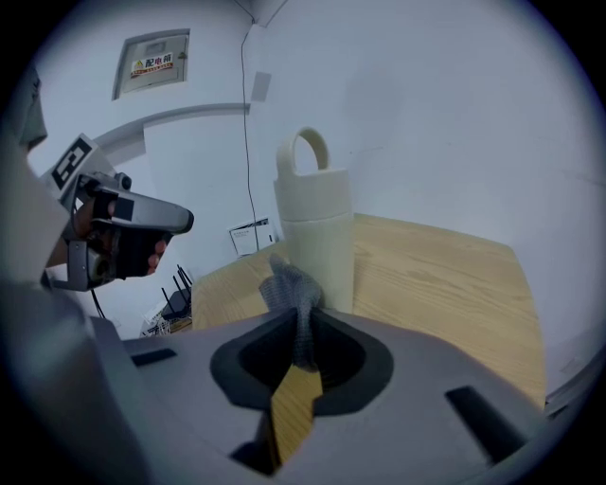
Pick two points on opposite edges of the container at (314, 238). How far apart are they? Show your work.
Real size ≈ 5.2 cm
Opposite edges: (281, 225), (353, 216)
Size in the image = √((353 - 281)² + (225 - 216)²) = 73 px
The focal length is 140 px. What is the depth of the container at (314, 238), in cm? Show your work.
Depth = focal length × real size / size in the image = 140 × 5.2 / 73 = 10.0 cm
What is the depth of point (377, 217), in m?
0.488
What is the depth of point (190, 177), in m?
0.673
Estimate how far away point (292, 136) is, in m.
0.079
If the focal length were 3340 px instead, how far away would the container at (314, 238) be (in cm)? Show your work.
Depth = focal length × real size / size in the image = 3340 × 5.2 / 73 = 237.9 cm
